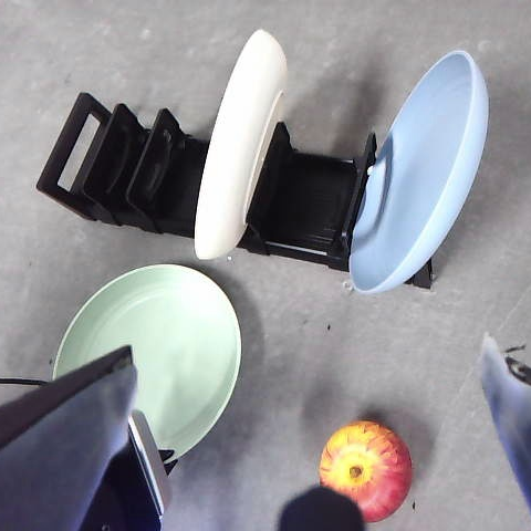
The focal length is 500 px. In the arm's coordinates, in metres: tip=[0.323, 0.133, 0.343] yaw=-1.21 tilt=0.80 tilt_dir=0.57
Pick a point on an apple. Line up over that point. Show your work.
Apple: at (366, 468)
Going straight down, the gripper lands at: (386, 437)
Error right in the image: about -0.016 m
Error up in the image: about -0.022 m
Image right, in the arm's axes = (cos(yaw), sin(yaw)) = (cos(-1.21), sin(-1.21)) = (0.353, -0.936)
Image up, in the arm's axes = (-sin(yaw), cos(yaw)) = (0.936, 0.353)
Move = error right * image right + error up * image up = -0.016 * (0.353, -0.936) + (-0.022) * (0.936, 0.353) = (-0.026, 0.007) m
Goal = tip + move = (0.323, 0.133) + (-0.026, 0.007) = (0.297, 0.140) m
Length of the move = sqrt((-0.026)^2 + 0.007^2) = 0.027 m
Already lined up (within 0.02 m)? 0.027 >= 0.02, so no
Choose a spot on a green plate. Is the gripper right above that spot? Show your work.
Green plate: at (152, 344)
Going straight down, the gripper lands at: (386, 437)
Error right in the image: about -0.236 m
Error up in the image: about 0.096 m
Image right, in the arm's axes = (cos(yaw), sin(yaw)) = (cos(-1.21), sin(-1.21)) = (0.353, -0.936)
Image up, in the arm's axes = (-sin(yaw), cos(yaw)) = (0.936, 0.353)
Move = error right * image right + error up * image up = -0.236 * (0.353, -0.936) + 0.096 * (0.936, 0.353) = (0.007, 0.255) m
Goal = tip + move = (0.323, 0.133) + (0.007, 0.255) = (0.330, 0.388) m
Length of the move = sqrt(0.007^2 + 0.255^2) = 0.255 m
Lined up (within 0.02 m)? 0.255 >= 0.02, so no
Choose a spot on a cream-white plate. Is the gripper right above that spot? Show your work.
Cream-white plate: at (241, 137)
Going straight down, the gripper lands at: (386, 437)
Error right in the image: about -0.079 m
Error up in the image: about 0.185 m
Image right, in the arm's axes = (cos(yaw), sin(yaw)) = (cos(-1.21), sin(-1.21)) = (0.353, -0.936)
Image up, in the arm's axes = (-sin(yaw), cos(yaw)) = (0.936, 0.353)
Move = error right * image right + error up * image up = -0.079 * (0.353, -0.936) + 0.185 * (0.936, 0.353) = (0.145, 0.139) m
Goal = tip + move = (0.323, 0.133) + (0.145, 0.139) = (0.468, 0.272) m
Length of the move = sqrt(0.145^2 + 0.139^2) = 0.201 m
Lined up (within 0.02 m)? 0.201 >= 0.02, so no
